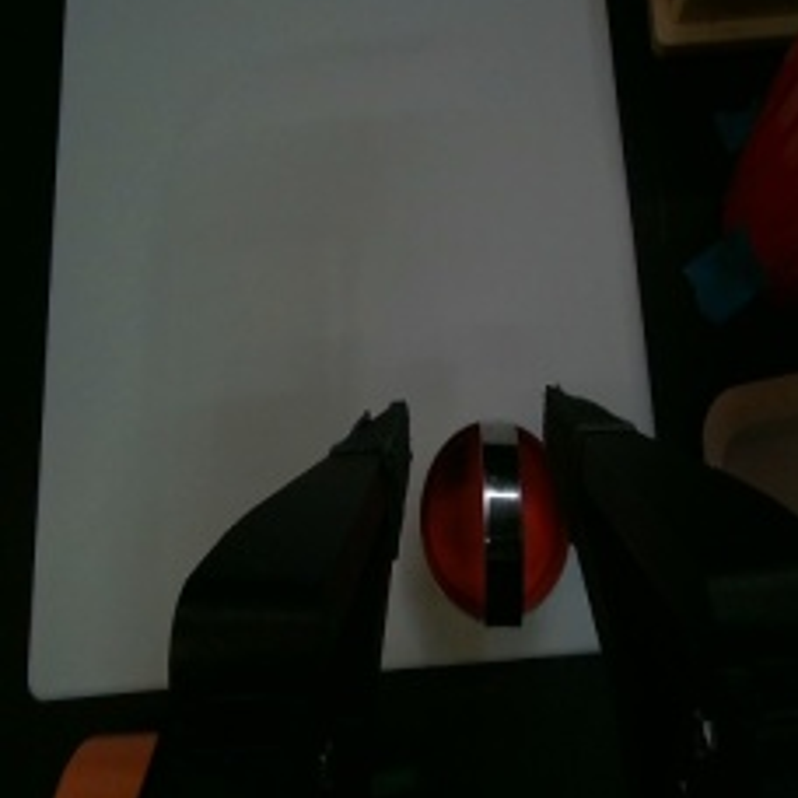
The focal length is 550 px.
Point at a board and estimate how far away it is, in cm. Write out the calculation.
Location: (281, 225)
Edge pixels: (50, 304), (638, 304)
Size in the image = 638 - 50 = 588 px
Physical size ~ 25.3 cm
Distance = focal length * physical size / size in the image = 550 * 25.3 / 588 = 23.7 cm
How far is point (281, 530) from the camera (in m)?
0.085
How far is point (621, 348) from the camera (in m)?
0.221
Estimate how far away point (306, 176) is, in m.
0.239
